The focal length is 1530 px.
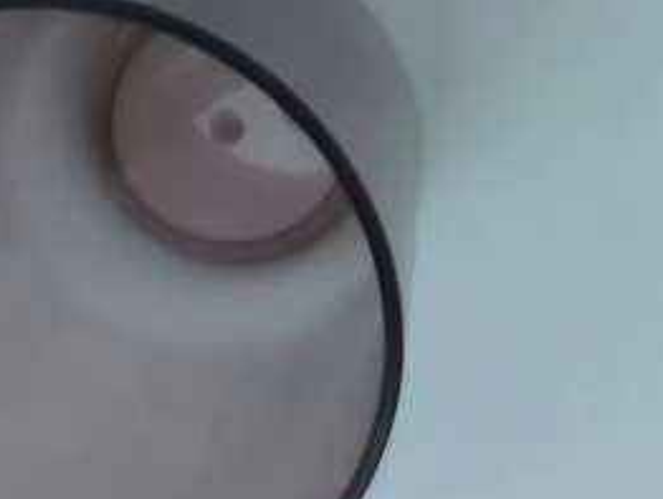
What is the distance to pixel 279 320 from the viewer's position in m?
0.233

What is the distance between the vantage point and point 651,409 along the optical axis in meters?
0.233

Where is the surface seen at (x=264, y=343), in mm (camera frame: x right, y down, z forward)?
(-10, 14, 232)

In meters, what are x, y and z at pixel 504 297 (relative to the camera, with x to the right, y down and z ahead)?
(0.026, 0.007, 0.230)

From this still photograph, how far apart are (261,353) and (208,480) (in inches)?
1.27

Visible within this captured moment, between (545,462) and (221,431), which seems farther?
(545,462)

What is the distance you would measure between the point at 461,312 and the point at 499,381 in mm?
12

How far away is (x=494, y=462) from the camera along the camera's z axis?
0.238m

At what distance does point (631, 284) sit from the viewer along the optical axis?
0.228 m

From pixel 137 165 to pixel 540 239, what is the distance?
6.1cm

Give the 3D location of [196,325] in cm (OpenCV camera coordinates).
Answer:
(-2.0, 1.1, 23.4)

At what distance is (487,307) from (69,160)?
0.065 meters

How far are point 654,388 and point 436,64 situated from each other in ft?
0.196

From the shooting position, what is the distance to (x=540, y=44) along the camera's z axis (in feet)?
0.719

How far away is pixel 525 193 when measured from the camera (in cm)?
22.5

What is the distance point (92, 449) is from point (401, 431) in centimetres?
5.3

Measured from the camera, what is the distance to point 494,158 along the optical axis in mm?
224

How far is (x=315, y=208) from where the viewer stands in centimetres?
22.9

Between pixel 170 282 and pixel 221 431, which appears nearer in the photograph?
pixel 221 431

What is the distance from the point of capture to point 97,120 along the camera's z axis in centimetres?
22.8
